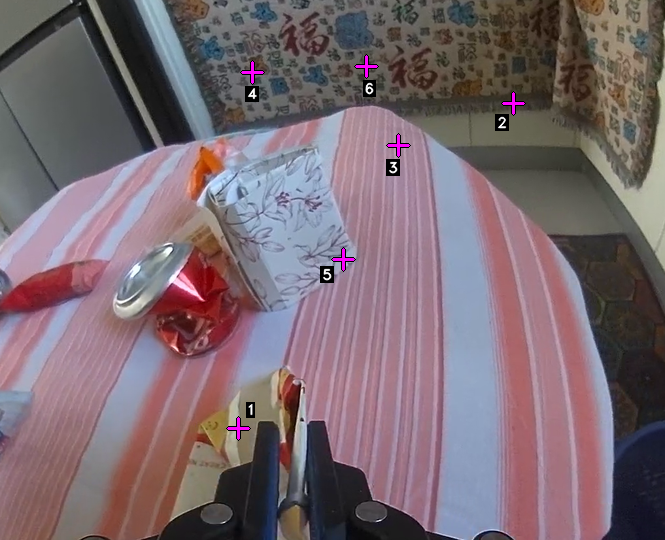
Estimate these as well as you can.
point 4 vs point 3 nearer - Point 3
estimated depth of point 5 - 24.8 centimetres
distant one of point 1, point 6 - Point 6
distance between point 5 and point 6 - 83.3 centimetres
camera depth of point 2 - 93.8 centimetres
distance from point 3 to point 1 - 29.3 centimetres
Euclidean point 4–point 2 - 68.1 centimetres
